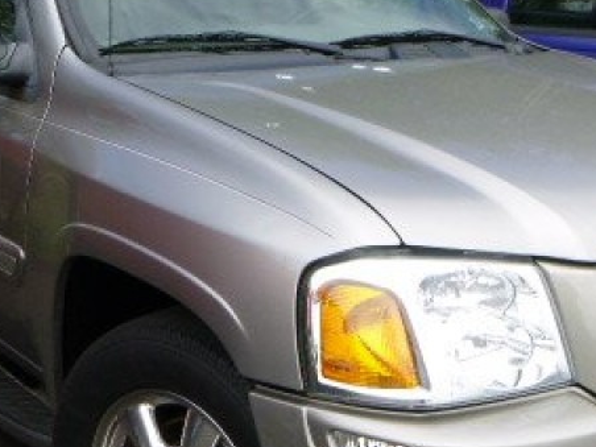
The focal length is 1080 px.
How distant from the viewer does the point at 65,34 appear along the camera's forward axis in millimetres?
2780

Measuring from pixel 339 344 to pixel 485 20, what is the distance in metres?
2.05

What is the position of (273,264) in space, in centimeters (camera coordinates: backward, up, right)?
(-199, -7, -4)

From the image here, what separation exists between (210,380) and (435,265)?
19.9 inches

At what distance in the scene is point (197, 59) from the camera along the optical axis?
281 centimetres

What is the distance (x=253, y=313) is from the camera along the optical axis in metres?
2.01

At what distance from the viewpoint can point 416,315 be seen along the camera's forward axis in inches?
75.3

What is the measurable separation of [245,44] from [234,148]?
801 millimetres

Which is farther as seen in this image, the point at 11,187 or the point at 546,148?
the point at 11,187

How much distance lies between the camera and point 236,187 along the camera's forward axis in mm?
2136

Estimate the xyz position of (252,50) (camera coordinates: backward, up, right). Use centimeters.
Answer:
(-293, 47, -12)

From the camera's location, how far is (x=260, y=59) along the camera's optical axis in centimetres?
289

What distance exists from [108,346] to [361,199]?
0.72 m

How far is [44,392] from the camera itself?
292 cm

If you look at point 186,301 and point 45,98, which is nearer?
point 186,301

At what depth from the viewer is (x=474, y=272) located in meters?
1.95

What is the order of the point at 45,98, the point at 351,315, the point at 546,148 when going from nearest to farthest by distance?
1. the point at 351,315
2. the point at 546,148
3. the point at 45,98

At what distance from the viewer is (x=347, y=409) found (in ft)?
6.27

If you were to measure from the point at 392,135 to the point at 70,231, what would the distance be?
79cm

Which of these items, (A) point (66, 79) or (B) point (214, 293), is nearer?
(B) point (214, 293)

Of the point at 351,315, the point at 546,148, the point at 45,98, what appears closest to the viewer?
the point at 351,315

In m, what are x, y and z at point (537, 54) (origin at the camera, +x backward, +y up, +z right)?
(-3.42, 0.54, 0.77)

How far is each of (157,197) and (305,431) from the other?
626 millimetres
